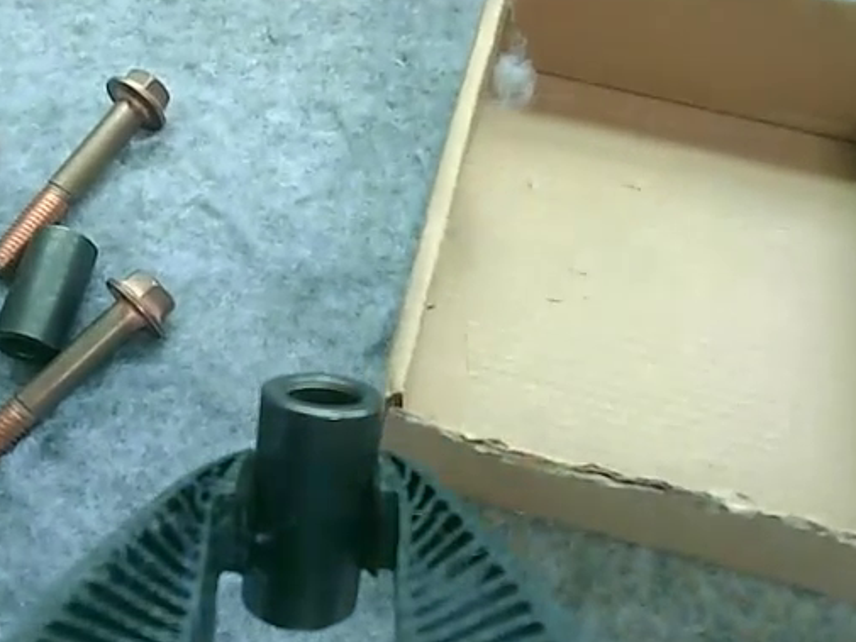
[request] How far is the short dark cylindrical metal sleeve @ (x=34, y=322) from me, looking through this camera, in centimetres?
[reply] 19 cm
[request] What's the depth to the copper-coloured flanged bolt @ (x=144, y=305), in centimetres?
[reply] 20 cm
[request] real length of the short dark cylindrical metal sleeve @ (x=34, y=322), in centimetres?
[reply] 4 cm
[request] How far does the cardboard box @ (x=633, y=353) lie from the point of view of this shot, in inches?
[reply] 8 in
